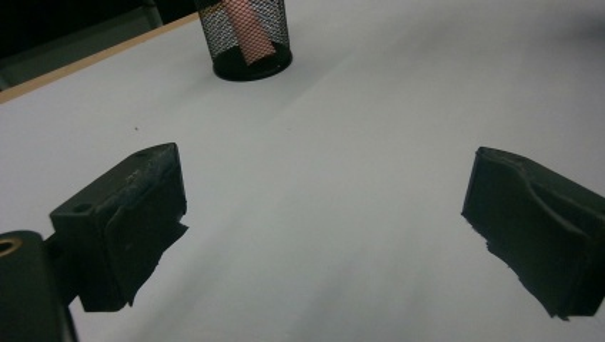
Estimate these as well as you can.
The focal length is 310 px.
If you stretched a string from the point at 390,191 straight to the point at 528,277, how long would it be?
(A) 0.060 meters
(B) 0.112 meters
B
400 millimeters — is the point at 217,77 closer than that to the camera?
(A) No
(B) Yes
B
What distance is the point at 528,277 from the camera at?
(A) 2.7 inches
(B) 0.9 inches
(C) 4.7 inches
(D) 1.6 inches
A
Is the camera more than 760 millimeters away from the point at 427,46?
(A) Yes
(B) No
B
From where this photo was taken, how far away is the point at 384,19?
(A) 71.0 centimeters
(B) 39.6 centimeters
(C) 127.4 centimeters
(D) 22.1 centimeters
B
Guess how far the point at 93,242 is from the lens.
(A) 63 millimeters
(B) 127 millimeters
A
